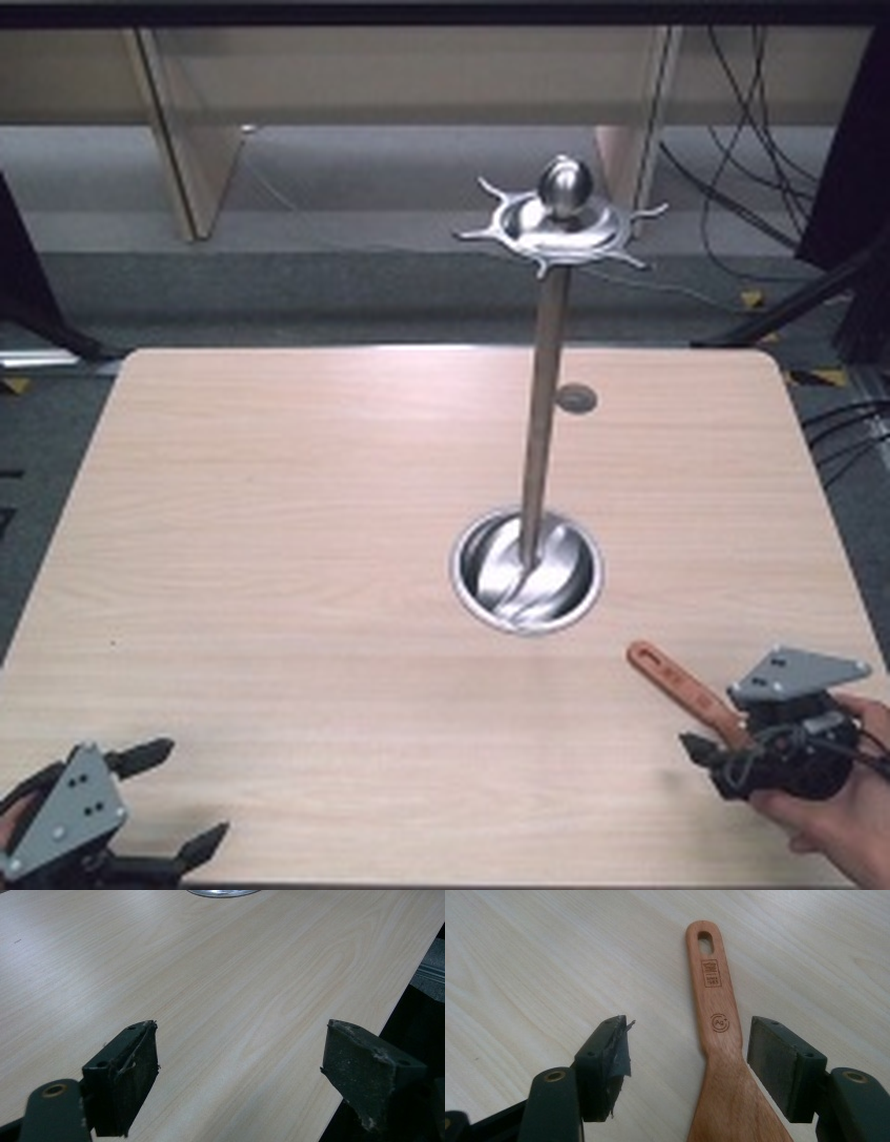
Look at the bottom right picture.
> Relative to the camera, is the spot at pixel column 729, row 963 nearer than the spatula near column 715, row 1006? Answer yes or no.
no
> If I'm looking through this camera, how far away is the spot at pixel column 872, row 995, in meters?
0.158 meters
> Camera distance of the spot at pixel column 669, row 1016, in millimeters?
147 millimeters
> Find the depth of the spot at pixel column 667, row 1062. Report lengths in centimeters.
13.7 centimeters
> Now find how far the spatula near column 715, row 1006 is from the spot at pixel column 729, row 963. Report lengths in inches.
1.7 inches
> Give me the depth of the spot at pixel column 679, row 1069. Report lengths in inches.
5.3 inches
